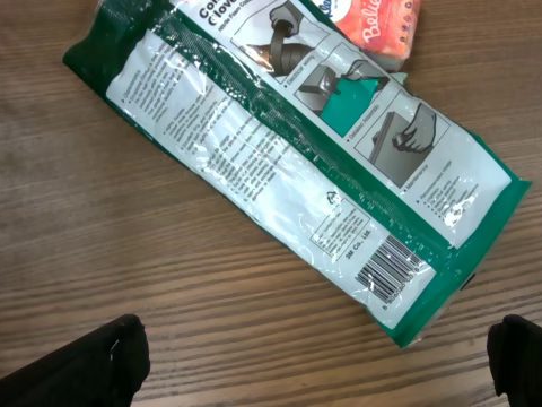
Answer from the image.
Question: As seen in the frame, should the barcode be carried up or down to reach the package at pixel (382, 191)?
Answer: Up

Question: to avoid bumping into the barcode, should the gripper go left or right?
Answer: Left

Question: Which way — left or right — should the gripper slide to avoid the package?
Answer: Left

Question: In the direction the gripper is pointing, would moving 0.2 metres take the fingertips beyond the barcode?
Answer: Yes

